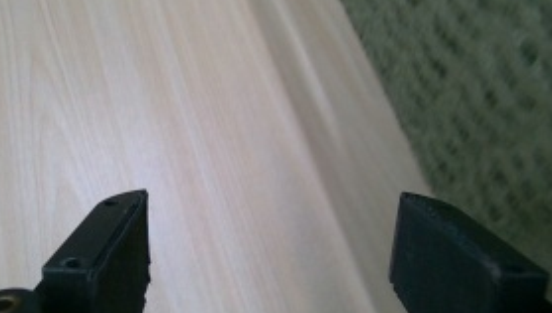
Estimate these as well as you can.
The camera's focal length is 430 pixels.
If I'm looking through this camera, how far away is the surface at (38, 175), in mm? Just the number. 212
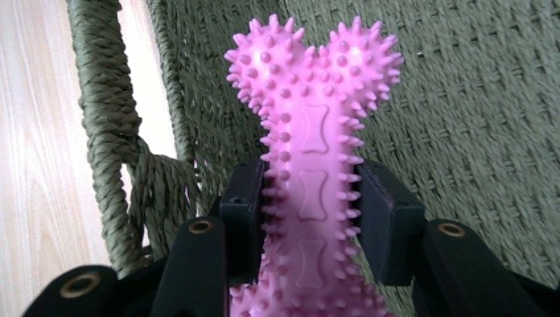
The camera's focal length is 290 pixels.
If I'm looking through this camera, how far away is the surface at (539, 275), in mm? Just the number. 153
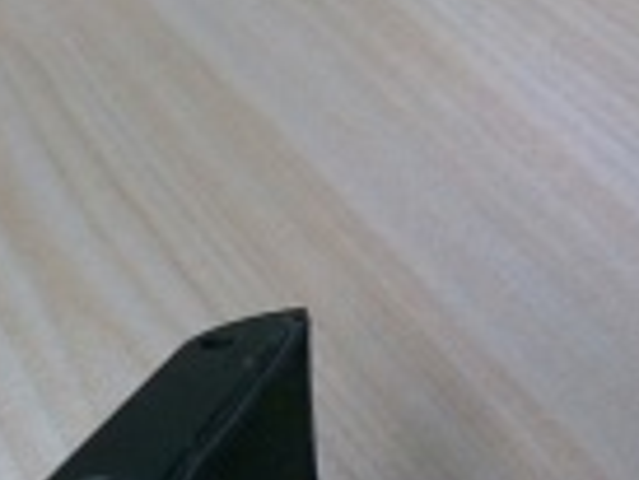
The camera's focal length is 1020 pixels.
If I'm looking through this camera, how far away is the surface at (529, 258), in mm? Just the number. 135
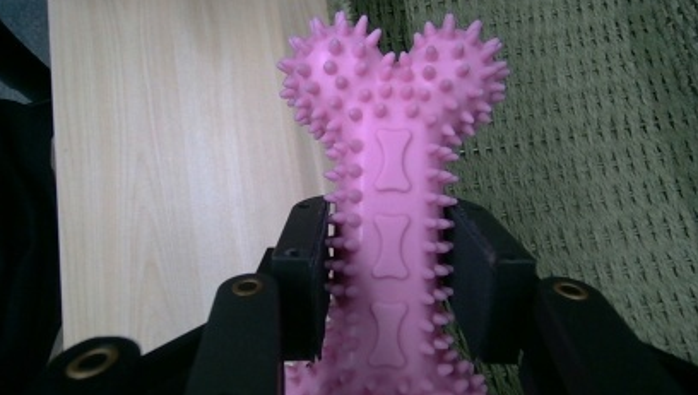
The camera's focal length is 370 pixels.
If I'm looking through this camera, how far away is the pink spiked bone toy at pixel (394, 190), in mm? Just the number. 78
